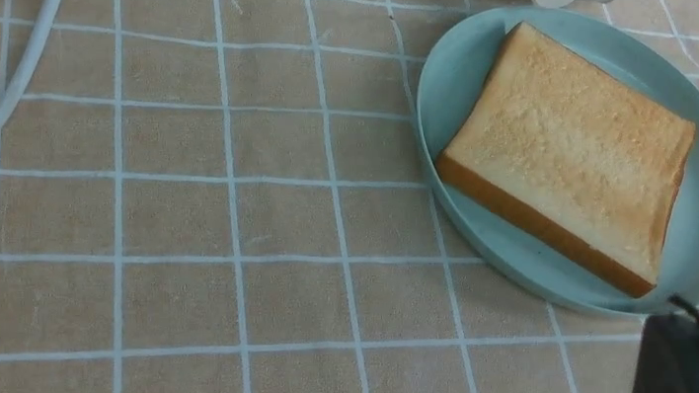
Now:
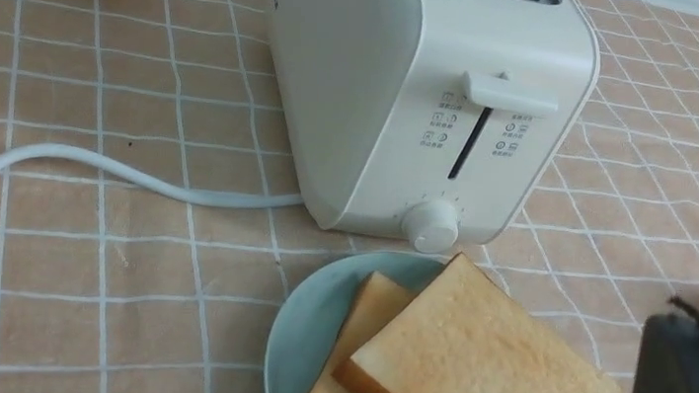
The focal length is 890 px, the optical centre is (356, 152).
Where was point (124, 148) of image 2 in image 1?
out of view
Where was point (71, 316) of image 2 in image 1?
[191, 59]
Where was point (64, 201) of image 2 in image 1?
out of view
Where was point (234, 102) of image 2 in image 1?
out of view
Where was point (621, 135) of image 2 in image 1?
out of view
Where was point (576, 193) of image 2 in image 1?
out of view
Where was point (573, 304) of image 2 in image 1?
out of view
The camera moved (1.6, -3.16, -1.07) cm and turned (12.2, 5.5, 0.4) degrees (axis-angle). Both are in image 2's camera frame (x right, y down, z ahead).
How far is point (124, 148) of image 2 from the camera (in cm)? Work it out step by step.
In image 1: out of view, so can't triangulate
Estimated depth ≈ 50.1 cm
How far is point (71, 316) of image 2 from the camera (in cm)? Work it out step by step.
In image 1: (191, 59)
Lens distortion: small
With the camera's turn undone = (191, 59) rotated by (-12.2, -5.5, -0.4) degrees = (100, 251)
Shift in y = 251 - 316 = -65 px
Pixels from centre = 251 - 152 = 99 px
Depth = (focal length · move down - pixels from centre · move ahead) / shift = (890 · (-3.16) - 99 · (-1.07)) / (-65) = (-2812.4 - (-105.93)) / (-65) = -2706.47 / (-65) = 41.6 cm
